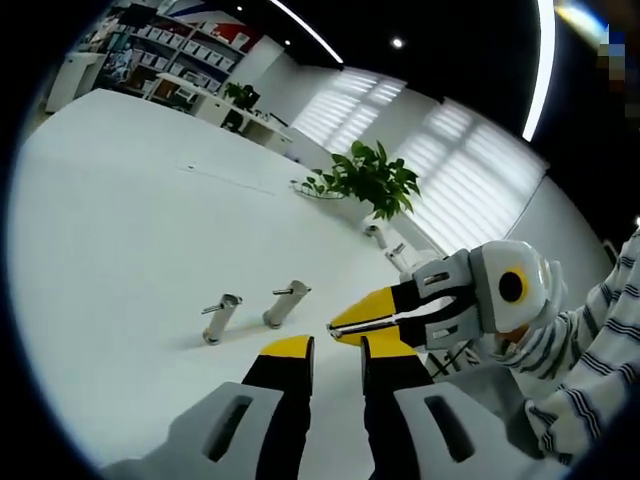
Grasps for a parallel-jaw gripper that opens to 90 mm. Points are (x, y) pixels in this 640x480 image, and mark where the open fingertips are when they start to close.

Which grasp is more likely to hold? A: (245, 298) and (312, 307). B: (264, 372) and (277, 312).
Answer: A

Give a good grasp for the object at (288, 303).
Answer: [[279, 285], [289, 324]]

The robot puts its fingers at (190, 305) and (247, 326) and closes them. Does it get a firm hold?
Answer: Yes

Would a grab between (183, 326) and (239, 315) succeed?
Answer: Yes

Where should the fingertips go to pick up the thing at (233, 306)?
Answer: [[203, 291], [232, 351]]

